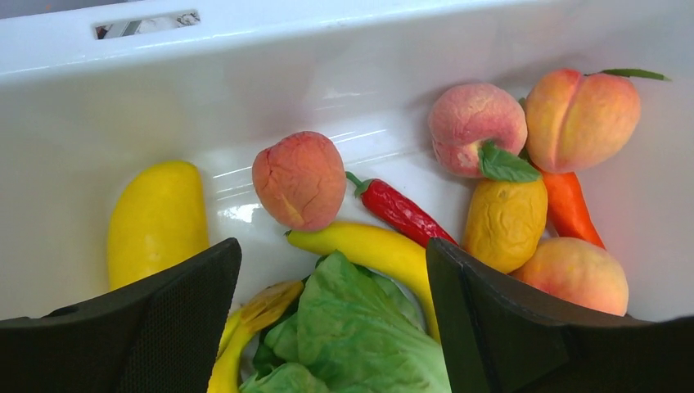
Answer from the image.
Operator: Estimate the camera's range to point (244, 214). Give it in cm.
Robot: ~27.1 centimeters
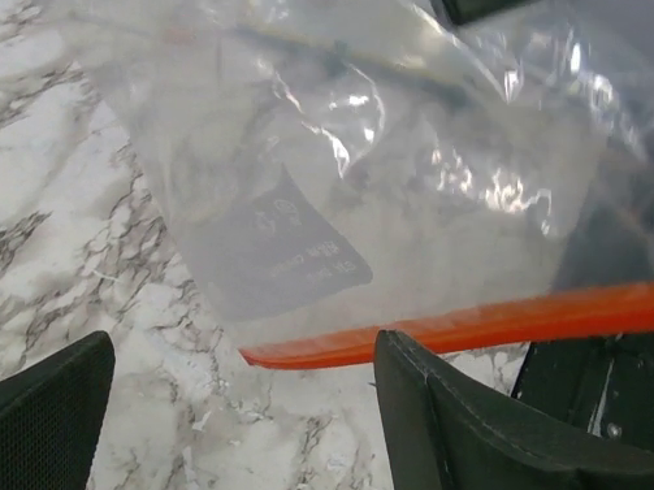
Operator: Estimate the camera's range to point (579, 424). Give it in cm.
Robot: ~44.3 centimeters
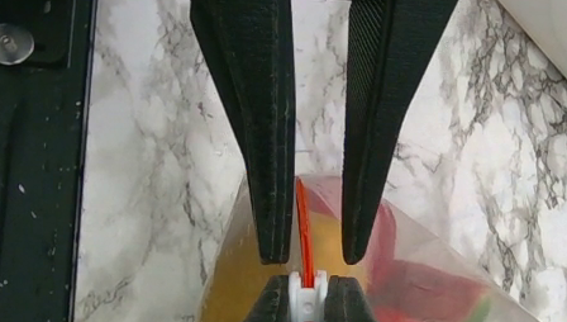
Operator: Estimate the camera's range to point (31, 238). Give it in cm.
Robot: ~35.8 centimeters
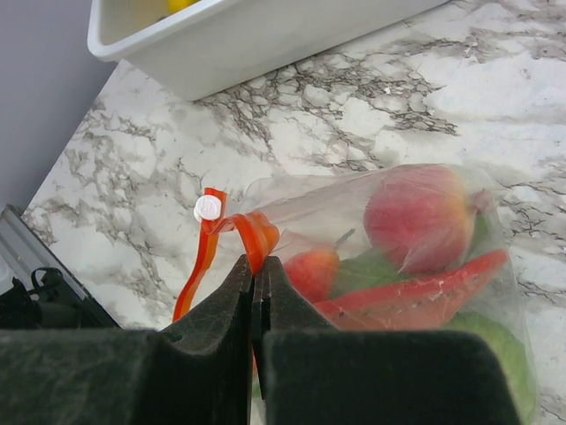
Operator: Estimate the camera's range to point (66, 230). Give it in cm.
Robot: ~57.0 centimeters
